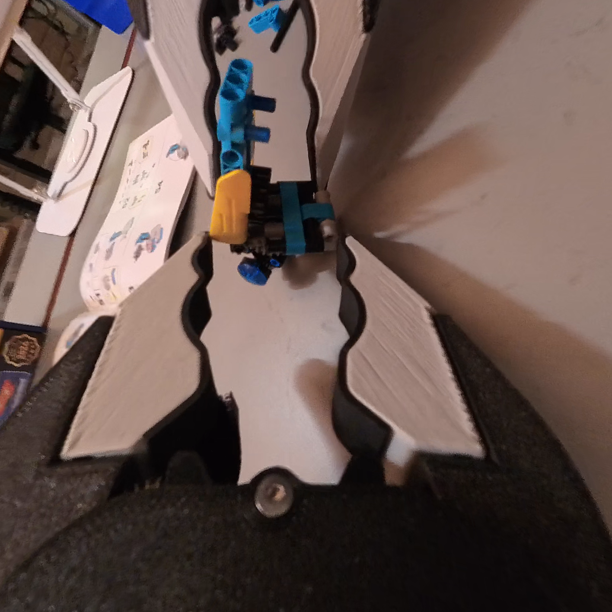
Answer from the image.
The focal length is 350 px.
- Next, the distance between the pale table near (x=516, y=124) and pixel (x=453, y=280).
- about 2.5 inches
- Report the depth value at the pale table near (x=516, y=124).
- about 5.2 inches
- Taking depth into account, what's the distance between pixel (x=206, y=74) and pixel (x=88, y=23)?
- about 181.8 inches
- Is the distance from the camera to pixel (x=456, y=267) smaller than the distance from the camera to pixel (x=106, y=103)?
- yes
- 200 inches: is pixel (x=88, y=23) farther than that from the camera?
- no
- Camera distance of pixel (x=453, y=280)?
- about 5.3 inches
